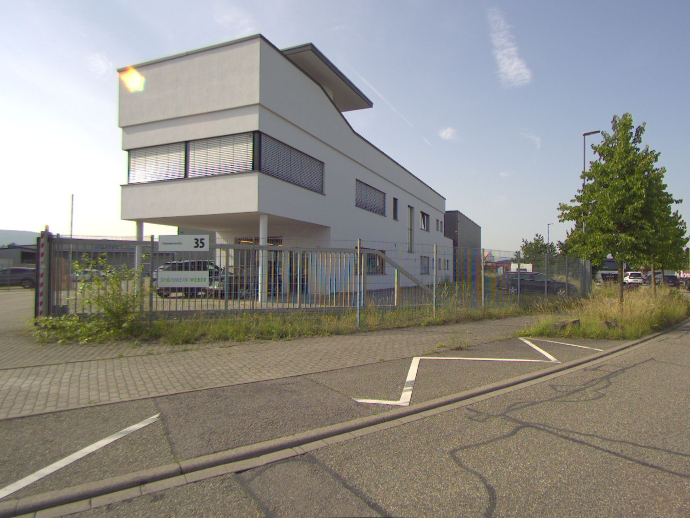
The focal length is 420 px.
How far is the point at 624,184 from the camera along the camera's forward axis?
437 inches

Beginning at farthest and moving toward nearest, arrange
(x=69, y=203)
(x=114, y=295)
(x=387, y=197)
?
1. (x=69, y=203)
2. (x=387, y=197)
3. (x=114, y=295)

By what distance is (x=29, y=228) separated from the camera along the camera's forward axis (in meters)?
9.82

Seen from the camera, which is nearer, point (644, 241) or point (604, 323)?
point (604, 323)

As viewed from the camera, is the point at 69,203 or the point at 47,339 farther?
the point at 69,203

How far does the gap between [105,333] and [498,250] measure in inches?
450

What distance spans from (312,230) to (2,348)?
51.4 ft

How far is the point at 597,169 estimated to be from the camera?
38.2 ft

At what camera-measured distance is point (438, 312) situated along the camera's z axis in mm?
11545

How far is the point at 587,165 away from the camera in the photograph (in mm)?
12958

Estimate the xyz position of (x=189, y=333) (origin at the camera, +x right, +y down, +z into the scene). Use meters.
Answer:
(-3.09, 1.44, 8.68)

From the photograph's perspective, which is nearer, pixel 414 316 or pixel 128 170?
pixel 414 316

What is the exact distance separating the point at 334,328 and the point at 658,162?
907 centimetres

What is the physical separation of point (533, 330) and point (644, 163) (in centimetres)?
554

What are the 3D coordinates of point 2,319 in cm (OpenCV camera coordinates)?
(-869, 148, 1132)

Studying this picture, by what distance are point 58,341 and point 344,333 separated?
5.40 metres

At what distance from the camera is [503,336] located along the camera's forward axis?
29.2 ft

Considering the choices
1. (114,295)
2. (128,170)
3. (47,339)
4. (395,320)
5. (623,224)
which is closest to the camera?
(47,339)

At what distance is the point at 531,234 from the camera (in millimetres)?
75725

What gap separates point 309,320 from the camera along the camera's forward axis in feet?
32.9

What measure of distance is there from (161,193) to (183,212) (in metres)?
1.56

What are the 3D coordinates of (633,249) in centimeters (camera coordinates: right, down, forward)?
(776, -24, 1096)

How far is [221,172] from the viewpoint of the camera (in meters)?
17.3
